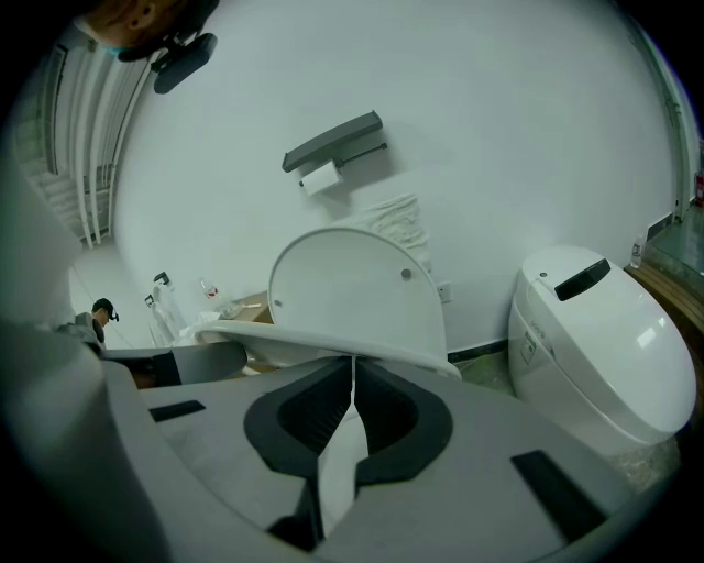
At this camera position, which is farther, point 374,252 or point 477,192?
point 477,192

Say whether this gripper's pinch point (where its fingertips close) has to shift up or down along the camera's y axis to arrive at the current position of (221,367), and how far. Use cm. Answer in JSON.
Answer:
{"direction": "down", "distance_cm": 2.7}

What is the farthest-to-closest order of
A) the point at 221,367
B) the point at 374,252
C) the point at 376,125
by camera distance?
the point at 376,125 → the point at 374,252 → the point at 221,367

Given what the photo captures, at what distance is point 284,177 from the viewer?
49.0 centimetres

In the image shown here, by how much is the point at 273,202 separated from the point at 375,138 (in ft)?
1.321

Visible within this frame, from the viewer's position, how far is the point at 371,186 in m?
0.467

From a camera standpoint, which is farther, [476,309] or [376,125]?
[476,309]

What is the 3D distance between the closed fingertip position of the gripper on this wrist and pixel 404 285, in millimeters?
177

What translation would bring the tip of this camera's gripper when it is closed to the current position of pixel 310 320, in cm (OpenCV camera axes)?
(-8.3, 4.1, 23.2)

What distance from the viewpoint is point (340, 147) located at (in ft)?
1.386

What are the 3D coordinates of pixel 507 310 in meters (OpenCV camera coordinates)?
(0.650, 0.147, 0.546)

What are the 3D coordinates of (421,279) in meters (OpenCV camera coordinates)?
(0.105, 0.006, 0.246)

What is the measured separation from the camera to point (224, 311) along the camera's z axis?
614mm

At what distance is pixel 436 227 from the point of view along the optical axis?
48.2 cm

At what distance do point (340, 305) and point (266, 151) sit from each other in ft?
1.873

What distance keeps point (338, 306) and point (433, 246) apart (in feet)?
1.274

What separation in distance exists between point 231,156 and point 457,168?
2.588 feet

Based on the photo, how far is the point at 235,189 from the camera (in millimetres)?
535

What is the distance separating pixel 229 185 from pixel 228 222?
162 mm

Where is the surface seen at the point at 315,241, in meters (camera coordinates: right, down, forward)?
(-0.064, -0.058, 0.272)

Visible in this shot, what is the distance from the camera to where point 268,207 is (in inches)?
21.63

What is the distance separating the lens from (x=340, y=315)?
0.311 m

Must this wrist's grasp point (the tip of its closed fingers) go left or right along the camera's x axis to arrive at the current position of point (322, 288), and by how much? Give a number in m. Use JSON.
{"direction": "left", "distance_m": 0.049}

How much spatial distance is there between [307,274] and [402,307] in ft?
0.582

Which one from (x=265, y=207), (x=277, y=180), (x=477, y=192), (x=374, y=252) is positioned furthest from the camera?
(x=265, y=207)

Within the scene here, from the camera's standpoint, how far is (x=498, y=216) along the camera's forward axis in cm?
41.6

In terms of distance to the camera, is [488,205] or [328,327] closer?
[328,327]
